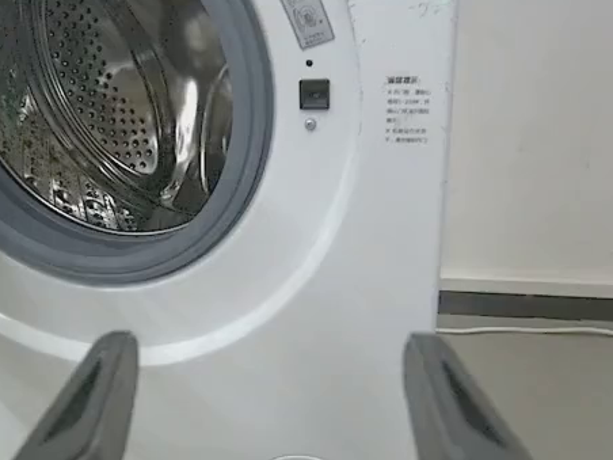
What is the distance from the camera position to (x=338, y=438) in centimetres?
61.1

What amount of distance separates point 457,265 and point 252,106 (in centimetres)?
67.7

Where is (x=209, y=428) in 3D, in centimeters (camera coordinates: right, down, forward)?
(-9.6, 19.4, 63.2)

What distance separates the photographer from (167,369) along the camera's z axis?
2.006 feet

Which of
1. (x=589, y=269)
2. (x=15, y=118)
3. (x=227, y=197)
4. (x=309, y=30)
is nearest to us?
(x=309, y=30)

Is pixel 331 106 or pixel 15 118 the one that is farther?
pixel 15 118

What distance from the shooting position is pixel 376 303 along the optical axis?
1.792 feet

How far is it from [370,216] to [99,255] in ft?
0.862

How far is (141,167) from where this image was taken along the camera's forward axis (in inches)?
38.23

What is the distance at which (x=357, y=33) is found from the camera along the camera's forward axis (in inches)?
18.53

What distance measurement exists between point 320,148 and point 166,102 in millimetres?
465

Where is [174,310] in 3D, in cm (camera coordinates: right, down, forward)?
(-12.3, 7.3, 60.4)

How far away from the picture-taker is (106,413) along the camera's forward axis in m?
0.091

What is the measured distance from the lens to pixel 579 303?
1097mm

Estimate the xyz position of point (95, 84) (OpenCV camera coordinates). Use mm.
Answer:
(-278, -191, 881)

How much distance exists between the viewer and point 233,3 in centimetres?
49.3

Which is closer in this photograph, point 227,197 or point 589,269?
point 227,197

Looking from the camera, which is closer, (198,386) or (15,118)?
(198,386)

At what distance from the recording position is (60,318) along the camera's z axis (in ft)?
2.072

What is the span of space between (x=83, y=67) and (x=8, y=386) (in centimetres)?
42.0

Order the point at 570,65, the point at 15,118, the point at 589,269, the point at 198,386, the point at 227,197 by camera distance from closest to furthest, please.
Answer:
the point at 227,197
the point at 198,386
the point at 15,118
the point at 570,65
the point at 589,269

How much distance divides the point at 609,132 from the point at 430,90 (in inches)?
24.88

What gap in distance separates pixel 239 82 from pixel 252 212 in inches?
4.13
